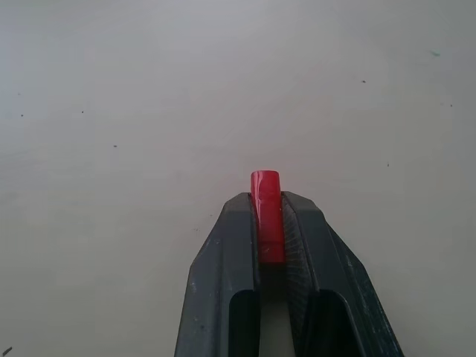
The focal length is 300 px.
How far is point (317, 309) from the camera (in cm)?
6.2
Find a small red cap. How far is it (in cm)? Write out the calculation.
Pixel: (265, 181)
Endpoints: (264, 170), (270, 263)
Size in the image = √((270 − 264)² + (263 − 170)²) = 93 px
Physical size ≈ 3.1 cm
Distance from the camera = focal length × physical size / size in the image = 300 × 3.1 / 93 = 10.0 cm
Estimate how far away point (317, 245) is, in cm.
6.9
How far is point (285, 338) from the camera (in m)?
0.083
